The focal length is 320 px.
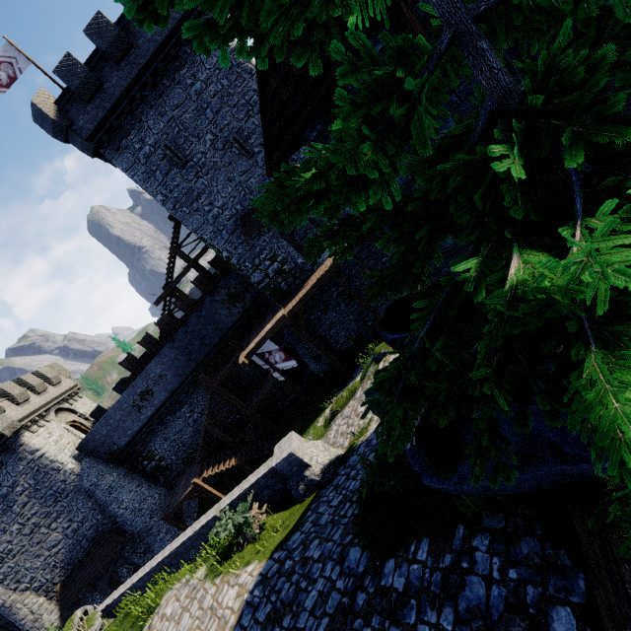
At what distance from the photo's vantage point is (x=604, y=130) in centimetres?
156

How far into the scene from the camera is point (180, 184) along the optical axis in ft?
62.6

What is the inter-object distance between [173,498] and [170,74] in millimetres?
26174

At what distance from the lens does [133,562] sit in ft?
75.7

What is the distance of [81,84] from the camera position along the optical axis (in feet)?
54.0

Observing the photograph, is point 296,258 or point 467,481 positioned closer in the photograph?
point 467,481

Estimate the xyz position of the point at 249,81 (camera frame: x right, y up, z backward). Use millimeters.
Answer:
(-3793, 13545, -18250)

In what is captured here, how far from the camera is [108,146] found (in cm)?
1811

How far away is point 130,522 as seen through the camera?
22.3 m

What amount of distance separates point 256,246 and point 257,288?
3730 mm

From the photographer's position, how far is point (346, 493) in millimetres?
8891

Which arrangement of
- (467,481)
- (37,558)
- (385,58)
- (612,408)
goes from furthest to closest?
(37,558) → (385,58) → (467,481) → (612,408)

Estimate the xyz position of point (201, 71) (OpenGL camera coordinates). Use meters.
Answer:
(-6.43, 13.79, -17.83)

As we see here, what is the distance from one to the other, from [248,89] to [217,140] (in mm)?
3402

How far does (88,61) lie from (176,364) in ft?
60.1

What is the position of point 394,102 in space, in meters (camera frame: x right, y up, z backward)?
(0.51, 1.38, -2.04)

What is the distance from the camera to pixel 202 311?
22875mm

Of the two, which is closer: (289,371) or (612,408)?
(612,408)

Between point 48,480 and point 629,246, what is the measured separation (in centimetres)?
2992

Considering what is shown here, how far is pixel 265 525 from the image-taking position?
10.2 m

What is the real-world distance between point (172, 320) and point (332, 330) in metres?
12.0

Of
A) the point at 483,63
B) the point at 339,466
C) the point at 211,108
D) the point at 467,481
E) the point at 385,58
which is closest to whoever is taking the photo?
the point at 483,63

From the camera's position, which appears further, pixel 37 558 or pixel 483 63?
pixel 37 558
